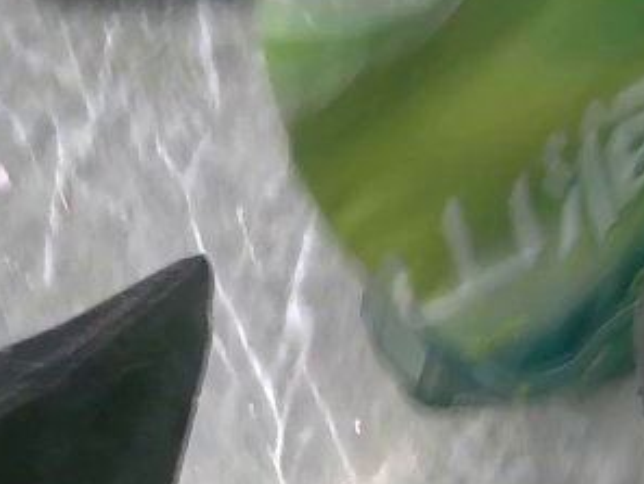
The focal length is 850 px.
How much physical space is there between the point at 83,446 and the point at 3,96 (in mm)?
422

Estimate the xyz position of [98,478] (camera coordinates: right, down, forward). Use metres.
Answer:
(-0.028, 0.030, 0.114)

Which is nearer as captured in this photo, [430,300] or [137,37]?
[430,300]

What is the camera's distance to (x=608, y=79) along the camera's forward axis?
0.188m

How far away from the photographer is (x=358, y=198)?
0.193 meters

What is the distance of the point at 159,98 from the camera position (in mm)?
468

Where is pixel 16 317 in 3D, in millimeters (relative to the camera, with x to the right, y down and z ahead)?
(-149, 36, 450)

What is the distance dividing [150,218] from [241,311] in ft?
0.234

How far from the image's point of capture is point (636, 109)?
0.199 metres

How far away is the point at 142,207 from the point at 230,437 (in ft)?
0.416

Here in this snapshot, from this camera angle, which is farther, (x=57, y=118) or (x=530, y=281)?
(x=57, y=118)

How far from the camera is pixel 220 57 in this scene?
467 millimetres

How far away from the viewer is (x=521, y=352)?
0.251m

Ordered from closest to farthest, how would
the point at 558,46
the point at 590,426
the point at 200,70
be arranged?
1. the point at 558,46
2. the point at 590,426
3. the point at 200,70

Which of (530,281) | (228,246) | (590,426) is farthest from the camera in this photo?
(228,246)

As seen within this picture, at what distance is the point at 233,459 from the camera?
40.2 centimetres

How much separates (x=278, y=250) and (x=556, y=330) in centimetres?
19.9

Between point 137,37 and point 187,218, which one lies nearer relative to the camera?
point 187,218

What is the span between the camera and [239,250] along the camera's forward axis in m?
0.431

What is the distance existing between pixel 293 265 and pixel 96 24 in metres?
0.189

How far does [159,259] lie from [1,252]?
0.086 metres

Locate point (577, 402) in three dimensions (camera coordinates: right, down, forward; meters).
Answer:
(0.113, 0.071, 0.369)

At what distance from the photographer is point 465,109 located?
18.1 cm
